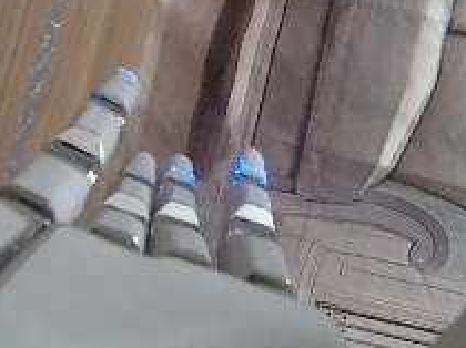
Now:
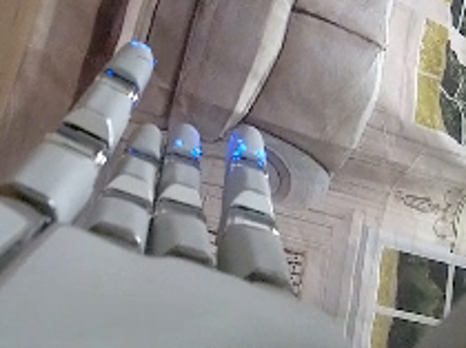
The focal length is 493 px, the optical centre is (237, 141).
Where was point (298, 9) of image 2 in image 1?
[455, 31]
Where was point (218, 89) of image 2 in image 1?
[357, 140]
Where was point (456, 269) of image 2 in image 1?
out of view
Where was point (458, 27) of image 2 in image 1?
out of view
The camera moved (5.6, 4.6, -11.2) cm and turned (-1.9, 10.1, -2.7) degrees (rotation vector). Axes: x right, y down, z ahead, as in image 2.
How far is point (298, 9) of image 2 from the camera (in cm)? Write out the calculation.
In image 1: (455, 31)
Lens distortion: small, but non-square pixels can throw off triangulation
Depth by eye ≈ 64.2 cm
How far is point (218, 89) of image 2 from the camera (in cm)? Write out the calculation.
In image 1: (357, 140)
Lens distortion: small
Corrected for the turn = (357, 140) rotated by (1.9, -10.1, 2.7) degrees = (268, 127)
Parallax in x = 268 − 218 = 50 px
Pixels from centre = 268 − 237 = 31 px
Depth = (focal length × move right − pixels from centre × move ahead) / parallax = (493 × 5.6 − 31 × (-11.2)) / 50 = (2760.8 − (-347.2)) / 50 = 3108 / 50 = 62.2 cm
